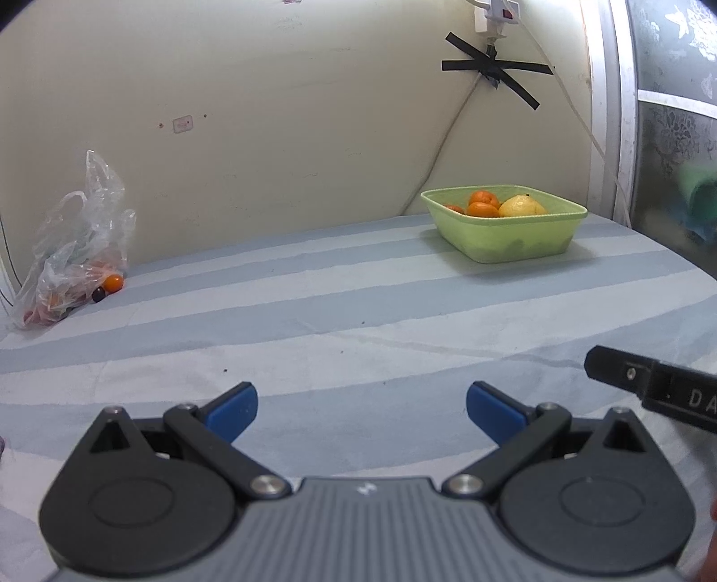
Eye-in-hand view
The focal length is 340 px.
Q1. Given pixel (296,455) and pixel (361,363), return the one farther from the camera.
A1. pixel (361,363)

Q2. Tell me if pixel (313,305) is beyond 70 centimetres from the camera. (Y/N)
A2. N

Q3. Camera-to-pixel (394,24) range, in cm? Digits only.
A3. 36.7

